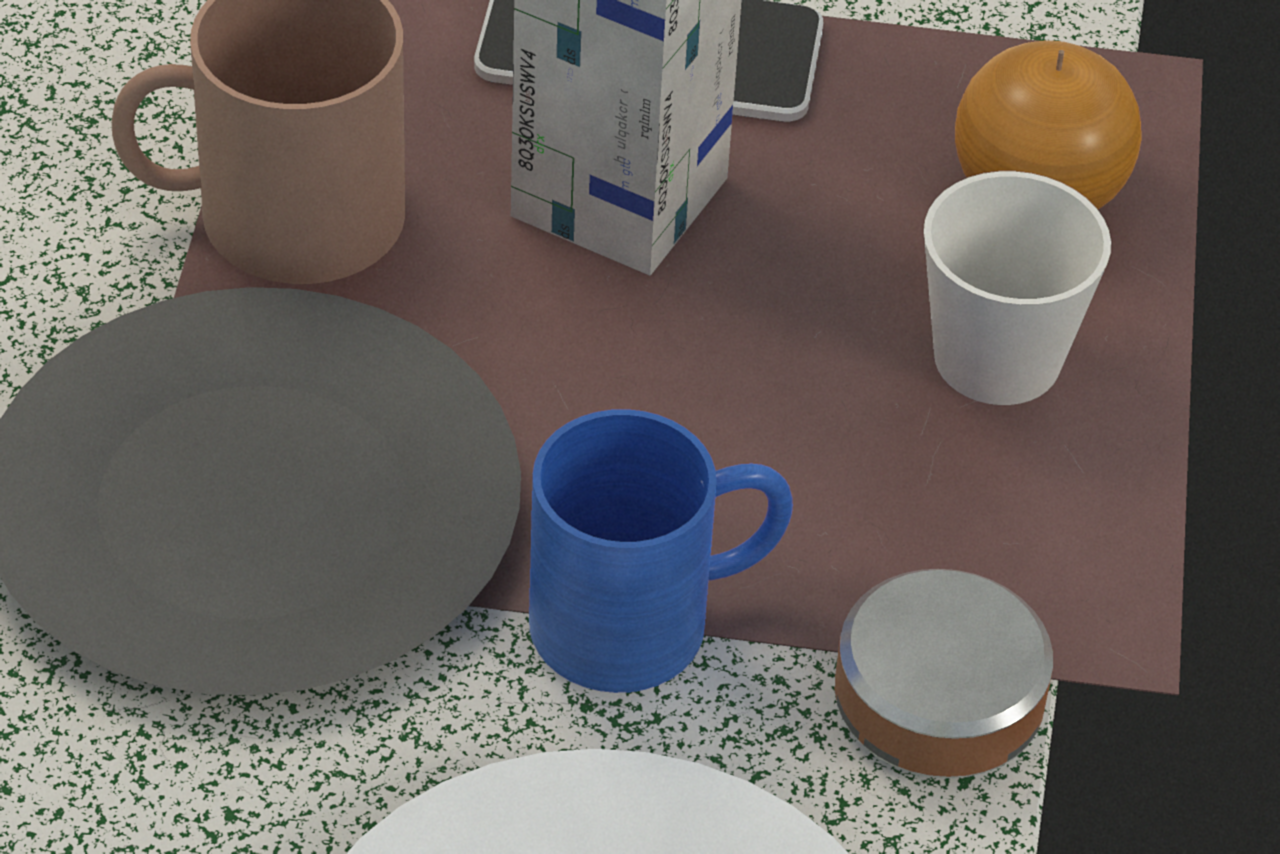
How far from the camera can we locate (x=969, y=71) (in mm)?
1715

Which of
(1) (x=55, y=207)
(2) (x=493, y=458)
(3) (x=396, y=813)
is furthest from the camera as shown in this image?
(1) (x=55, y=207)

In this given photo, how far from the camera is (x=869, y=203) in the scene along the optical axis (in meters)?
1.653

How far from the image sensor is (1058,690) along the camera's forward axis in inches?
104.45

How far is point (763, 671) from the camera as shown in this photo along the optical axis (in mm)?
1471

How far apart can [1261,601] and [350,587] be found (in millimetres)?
1364

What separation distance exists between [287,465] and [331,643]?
4.10 inches

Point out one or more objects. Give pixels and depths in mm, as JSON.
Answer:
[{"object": "mug", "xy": [288, 159], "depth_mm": 1548}, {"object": "cup", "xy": [1010, 259], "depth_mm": 1587}]

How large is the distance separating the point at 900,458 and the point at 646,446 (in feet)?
0.485

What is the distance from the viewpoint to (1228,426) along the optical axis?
2.834 metres

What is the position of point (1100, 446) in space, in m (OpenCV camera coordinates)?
(0.198, 0.008, 1.559)

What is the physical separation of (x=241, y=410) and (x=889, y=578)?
11.48 inches

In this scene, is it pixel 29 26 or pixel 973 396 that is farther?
pixel 29 26

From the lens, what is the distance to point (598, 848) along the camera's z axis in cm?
140.0

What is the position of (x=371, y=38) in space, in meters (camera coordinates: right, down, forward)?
(-0.118, -0.171, 1.598)

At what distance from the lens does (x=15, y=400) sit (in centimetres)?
153.1

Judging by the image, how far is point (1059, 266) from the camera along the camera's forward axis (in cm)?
157.6

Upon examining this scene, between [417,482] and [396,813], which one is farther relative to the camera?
[417,482]
